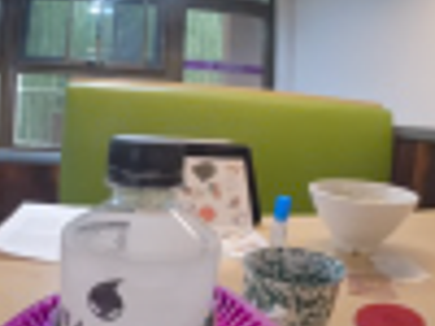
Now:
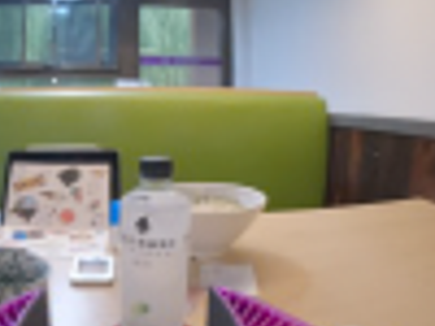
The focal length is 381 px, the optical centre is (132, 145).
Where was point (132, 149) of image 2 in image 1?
hidden
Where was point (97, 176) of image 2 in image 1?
[232, 171]
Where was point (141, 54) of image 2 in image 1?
[185, 58]
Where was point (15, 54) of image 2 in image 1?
[57, 49]
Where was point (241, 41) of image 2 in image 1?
[284, 50]
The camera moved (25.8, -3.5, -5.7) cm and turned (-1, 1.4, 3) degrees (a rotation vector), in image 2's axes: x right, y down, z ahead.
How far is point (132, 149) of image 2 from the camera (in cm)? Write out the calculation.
In image 1: hidden, so can't triangulate
Depth by eye: about 137.2 cm
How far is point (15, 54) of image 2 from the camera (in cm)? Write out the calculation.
In image 1: (57, 49)
Lens distortion: too large to triangulate
Depth by eye: about 308.6 cm
